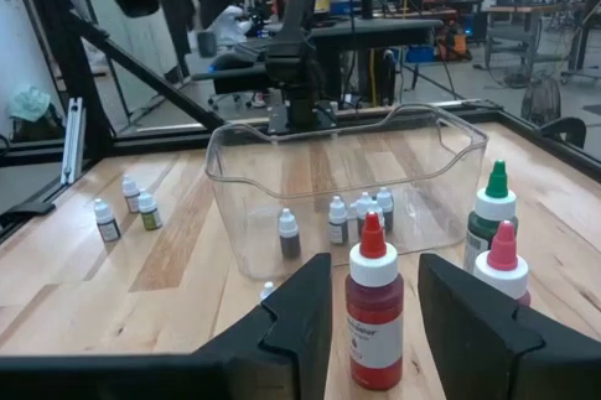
Seen from the camera, does reaching the red bottle at (376, 284) from its right put the hand between the white-capped bottle at (103, 211) and the red bottle at (376, 284)?
Answer: no
Would a small rightward shift of the gripper, as seen by the wrist camera, take it toward or away from the cap at (288, 222)?
Answer: away from
If the picture were rotated 90 degrees clockwise, would the white-capped bottle at (103, 211) appear above or below the cap at (288, 222)?
Answer: above
Suppose the image is a map with north at the bottom. Is the red bottle at (376, 284) north of the cap at (288, 222)?
Answer: yes
